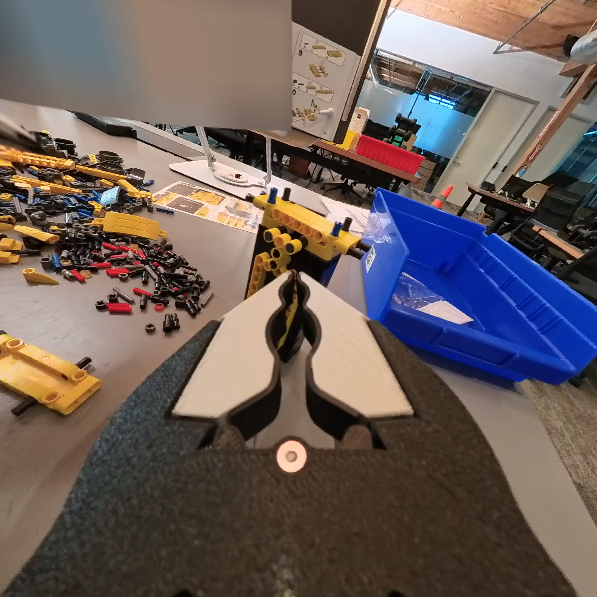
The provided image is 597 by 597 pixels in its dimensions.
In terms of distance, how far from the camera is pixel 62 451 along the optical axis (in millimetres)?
132

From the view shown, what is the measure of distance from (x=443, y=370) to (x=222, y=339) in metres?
0.27

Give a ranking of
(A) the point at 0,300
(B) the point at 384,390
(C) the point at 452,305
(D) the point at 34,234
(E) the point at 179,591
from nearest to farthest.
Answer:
(E) the point at 179,591
(B) the point at 384,390
(A) the point at 0,300
(D) the point at 34,234
(C) the point at 452,305

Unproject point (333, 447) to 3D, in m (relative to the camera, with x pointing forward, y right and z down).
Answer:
(0.174, 0.024, 0.104)

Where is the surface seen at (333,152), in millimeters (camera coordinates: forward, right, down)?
(1576, 218, -920)

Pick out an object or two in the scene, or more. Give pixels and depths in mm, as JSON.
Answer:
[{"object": "monitor stand", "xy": [219, 171], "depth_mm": 570}, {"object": "yellow panel", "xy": [42, 378], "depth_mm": 152}, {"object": "blue bin", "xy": [484, 290], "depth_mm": 391}]

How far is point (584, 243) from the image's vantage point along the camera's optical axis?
1667mm

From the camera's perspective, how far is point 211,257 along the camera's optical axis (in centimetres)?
31.0

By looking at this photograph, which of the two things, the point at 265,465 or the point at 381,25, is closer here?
the point at 265,465

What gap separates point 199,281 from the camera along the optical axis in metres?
0.26

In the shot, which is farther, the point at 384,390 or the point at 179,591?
the point at 384,390

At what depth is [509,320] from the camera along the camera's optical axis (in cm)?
33.1

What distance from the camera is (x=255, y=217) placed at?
1.466 ft

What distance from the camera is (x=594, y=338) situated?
24.2cm

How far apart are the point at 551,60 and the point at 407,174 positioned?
6.51 m

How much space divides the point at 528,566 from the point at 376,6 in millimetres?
595

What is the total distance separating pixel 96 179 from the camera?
0.37 meters

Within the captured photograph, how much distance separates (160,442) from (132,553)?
0.067 feet
